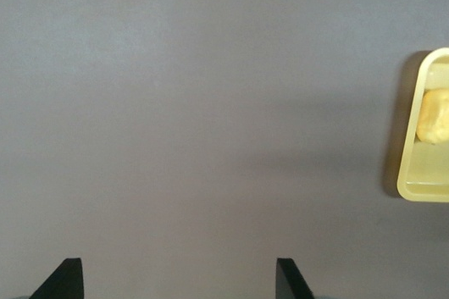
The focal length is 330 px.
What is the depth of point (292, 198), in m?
0.616
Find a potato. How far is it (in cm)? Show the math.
Location: (440, 115)
Edges: (434, 143), (446, 89)
Size in pixels = √((446 - 434)² + (143 - 89)²) = 55 px
True size ≈ 8.8 cm
Distance from the camera = focal length · true size / size in pixels = 330 · 8.8 / 55 = 52.8 cm
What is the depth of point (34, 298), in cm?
11.6
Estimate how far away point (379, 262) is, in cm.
64.0
